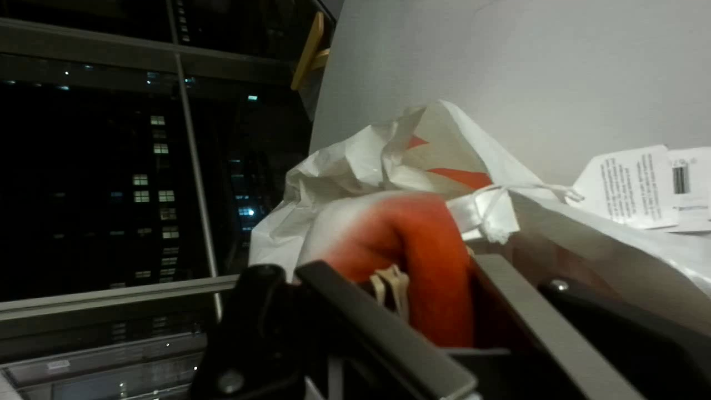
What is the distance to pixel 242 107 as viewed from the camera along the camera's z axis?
2.57 m

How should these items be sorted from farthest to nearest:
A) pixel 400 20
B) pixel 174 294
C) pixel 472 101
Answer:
pixel 174 294, pixel 400 20, pixel 472 101

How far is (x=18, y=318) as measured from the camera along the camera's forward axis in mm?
1233

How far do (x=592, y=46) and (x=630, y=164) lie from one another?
0.06 m

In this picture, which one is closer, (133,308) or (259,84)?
(133,308)

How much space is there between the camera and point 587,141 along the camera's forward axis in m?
0.21

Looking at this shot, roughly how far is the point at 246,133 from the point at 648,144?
2.53 m

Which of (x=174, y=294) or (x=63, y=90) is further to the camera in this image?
(x=63, y=90)

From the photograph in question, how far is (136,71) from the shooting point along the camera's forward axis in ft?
7.45

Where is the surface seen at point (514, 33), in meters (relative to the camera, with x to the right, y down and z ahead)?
(0.093, -0.100, 0.242)

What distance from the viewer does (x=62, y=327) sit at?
1342 millimetres

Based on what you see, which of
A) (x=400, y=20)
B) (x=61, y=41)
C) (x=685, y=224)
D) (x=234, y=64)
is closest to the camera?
(x=685, y=224)

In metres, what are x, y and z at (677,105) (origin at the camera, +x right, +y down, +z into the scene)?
(0.136, -0.041, 0.174)

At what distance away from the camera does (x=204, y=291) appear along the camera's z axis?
1554 millimetres

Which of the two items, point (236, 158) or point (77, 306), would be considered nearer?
point (77, 306)

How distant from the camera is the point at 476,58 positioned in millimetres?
266

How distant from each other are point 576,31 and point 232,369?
224 millimetres

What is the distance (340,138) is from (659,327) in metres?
0.34

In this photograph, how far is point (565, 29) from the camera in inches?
8.49

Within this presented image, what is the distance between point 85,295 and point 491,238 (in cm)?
153.4

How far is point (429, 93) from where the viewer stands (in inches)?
12.07

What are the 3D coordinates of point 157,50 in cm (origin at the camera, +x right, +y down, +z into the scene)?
(-108.7, -82.6, 221.5)

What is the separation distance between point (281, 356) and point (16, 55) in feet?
8.52
